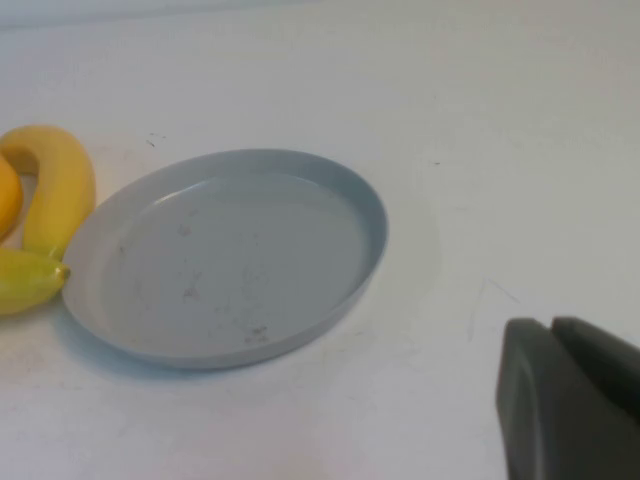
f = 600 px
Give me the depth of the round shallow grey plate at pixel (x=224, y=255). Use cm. 36.5 cm, roughly.
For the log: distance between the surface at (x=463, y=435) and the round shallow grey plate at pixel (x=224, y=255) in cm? It's about 17.6 cm.
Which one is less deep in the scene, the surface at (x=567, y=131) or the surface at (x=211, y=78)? The surface at (x=567, y=131) is closest.
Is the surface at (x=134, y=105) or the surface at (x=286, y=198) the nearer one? The surface at (x=286, y=198) is closest.
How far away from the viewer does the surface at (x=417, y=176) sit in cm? Close to 41.4 cm.
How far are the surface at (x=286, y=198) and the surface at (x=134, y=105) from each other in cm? roughly 22.4 cm
